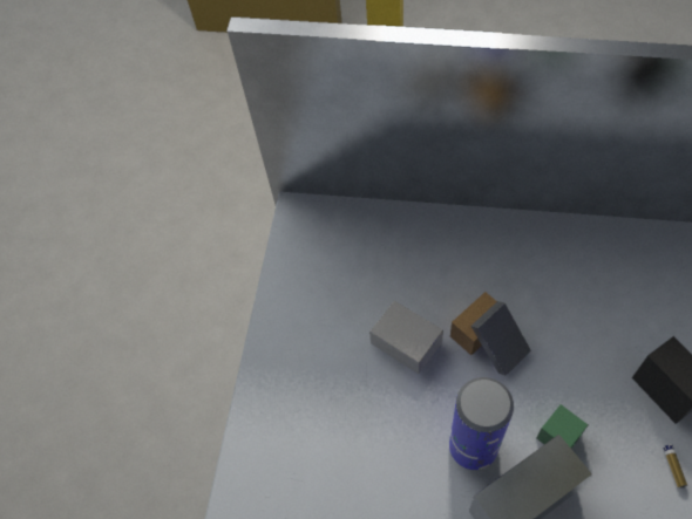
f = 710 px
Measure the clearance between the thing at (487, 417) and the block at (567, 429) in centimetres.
About 4.2 cm.
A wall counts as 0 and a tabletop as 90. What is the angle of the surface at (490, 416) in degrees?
About 90°.
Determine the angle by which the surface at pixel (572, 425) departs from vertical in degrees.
About 90°.
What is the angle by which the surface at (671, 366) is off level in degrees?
About 0°.
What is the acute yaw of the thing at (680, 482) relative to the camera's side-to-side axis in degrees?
About 82°.
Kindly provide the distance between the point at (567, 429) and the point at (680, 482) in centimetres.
About 12.9 cm.
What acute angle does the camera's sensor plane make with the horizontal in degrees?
About 32°.
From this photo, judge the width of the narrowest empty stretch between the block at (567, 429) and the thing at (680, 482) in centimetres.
About 8.5 cm.
